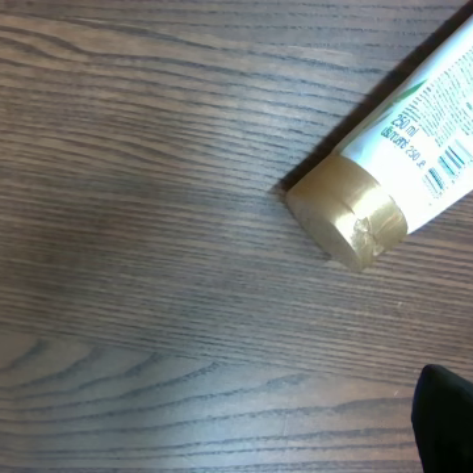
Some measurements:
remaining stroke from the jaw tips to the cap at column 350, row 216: 9 cm
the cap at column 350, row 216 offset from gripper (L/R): right: 7 cm
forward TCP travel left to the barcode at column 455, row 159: 10 cm
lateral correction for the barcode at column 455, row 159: right
